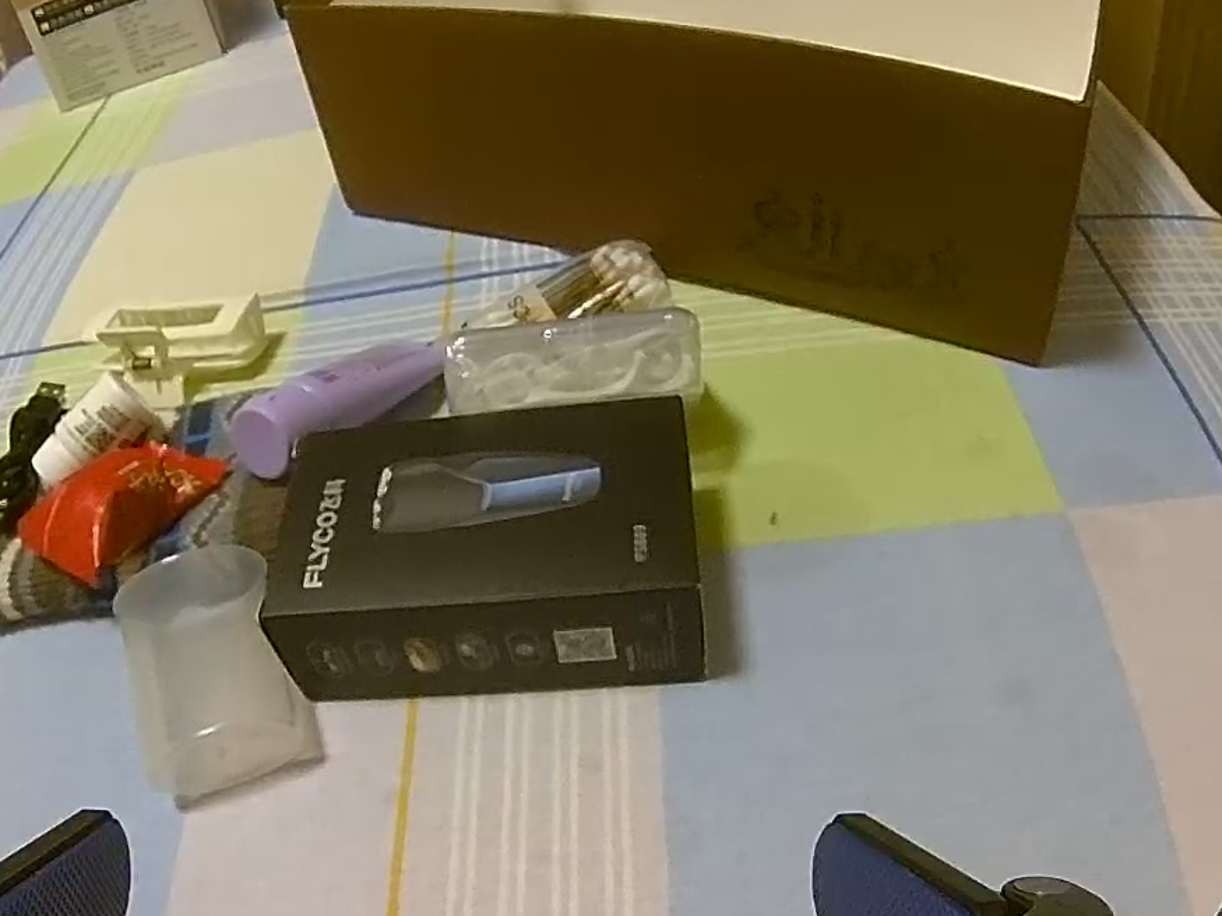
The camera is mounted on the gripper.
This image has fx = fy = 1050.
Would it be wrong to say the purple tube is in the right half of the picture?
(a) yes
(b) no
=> a
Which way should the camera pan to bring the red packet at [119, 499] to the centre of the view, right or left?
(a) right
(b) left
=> b
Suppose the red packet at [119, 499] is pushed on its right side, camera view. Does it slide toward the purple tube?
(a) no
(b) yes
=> a
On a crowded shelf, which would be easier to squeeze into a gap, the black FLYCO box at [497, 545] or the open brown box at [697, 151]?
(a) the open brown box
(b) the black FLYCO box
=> b
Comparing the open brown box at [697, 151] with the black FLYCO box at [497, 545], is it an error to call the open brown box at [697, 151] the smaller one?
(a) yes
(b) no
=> a
